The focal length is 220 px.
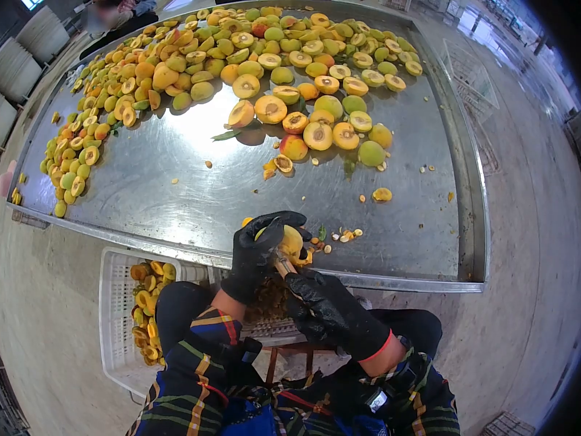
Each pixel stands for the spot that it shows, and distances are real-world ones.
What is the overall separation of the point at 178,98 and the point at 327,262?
583 mm

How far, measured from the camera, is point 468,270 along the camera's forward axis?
0.398m

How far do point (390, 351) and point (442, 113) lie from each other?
25.34 inches

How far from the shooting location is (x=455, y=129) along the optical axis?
1.588 ft

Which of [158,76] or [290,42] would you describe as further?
[290,42]

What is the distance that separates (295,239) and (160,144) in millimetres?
458

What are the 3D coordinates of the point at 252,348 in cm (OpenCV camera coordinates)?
(-5.7, 21.2, 31.3)

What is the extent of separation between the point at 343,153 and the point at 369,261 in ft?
0.769

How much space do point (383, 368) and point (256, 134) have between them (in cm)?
50.9

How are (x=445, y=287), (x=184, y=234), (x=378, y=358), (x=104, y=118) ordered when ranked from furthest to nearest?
1. (x=104, y=118)
2. (x=184, y=234)
3. (x=445, y=287)
4. (x=378, y=358)

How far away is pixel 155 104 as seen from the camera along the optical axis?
0.506 metres

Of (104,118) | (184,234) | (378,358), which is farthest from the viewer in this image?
(104,118)

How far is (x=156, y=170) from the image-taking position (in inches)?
18.74

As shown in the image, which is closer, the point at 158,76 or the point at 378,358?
the point at 378,358

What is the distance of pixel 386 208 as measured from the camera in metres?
0.436

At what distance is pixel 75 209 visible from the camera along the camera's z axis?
0.467 m

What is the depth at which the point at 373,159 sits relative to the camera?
44.6cm

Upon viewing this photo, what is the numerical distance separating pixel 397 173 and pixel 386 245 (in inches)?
6.54

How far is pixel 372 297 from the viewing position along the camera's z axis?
755mm

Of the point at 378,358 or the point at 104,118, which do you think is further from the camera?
the point at 104,118

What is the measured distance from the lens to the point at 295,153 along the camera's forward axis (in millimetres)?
450

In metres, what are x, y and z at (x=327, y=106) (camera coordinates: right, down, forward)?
(0.090, -0.251, 0.458)

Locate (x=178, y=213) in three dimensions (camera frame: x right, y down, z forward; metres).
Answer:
(-0.243, -0.010, 0.444)
